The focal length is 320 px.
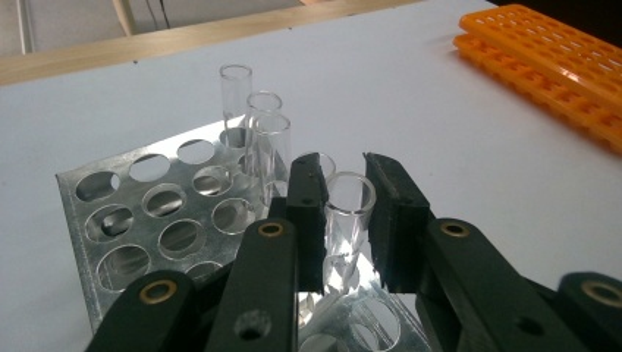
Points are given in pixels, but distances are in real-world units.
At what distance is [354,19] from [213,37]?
0.207m

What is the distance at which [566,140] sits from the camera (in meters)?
0.324

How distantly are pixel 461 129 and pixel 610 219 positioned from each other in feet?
0.454

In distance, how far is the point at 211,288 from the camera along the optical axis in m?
0.069

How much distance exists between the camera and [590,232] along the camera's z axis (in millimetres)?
247

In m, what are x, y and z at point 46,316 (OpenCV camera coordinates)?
(-0.143, 0.077, 0.172)

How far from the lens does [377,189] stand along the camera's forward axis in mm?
93

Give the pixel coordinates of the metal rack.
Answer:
[110,213]

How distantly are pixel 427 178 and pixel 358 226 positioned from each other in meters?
0.200

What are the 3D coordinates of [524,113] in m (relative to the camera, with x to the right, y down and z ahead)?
(0.238, -0.068, 0.349)

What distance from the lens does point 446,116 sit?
0.331 m

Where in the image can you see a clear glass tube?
[349, 209]

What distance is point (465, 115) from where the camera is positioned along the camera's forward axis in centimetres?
33.5

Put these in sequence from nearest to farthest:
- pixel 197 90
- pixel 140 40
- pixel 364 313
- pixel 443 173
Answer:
pixel 364 313 → pixel 443 173 → pixel 197 90 → pixel 140 40

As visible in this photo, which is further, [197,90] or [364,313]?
[197,90]

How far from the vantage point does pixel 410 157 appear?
0.930 ft

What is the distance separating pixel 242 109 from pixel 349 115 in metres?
0.172

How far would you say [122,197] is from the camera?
0.142 metres

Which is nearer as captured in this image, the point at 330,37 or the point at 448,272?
the point at 448,272
